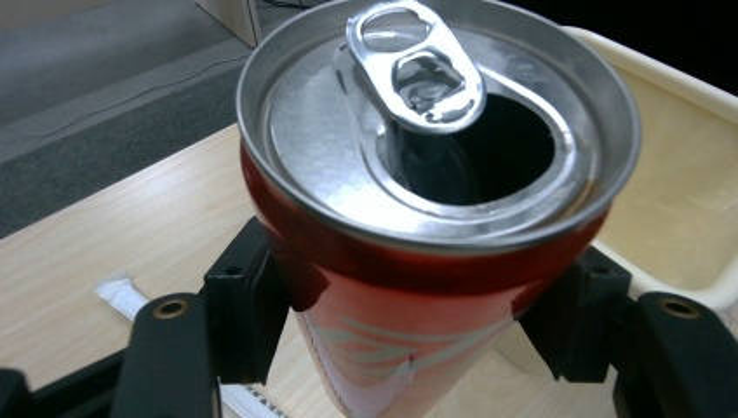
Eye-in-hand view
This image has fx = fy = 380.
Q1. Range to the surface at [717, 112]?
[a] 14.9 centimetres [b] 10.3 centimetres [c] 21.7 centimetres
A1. [c] 21.7 centimetres

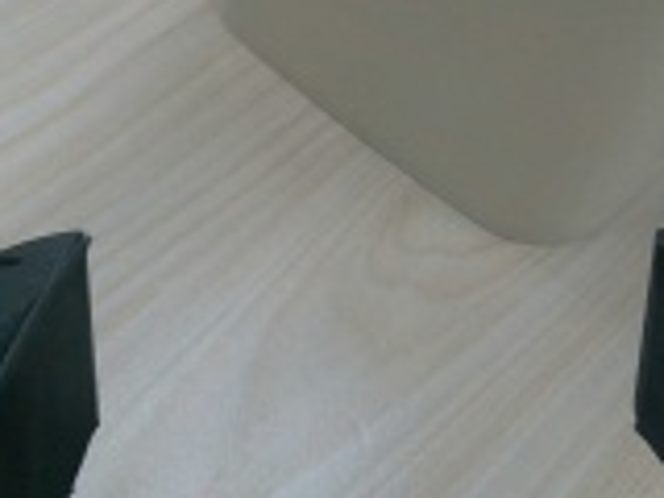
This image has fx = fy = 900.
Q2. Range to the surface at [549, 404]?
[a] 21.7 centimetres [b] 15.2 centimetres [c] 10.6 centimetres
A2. [a] 21.7 centimetres

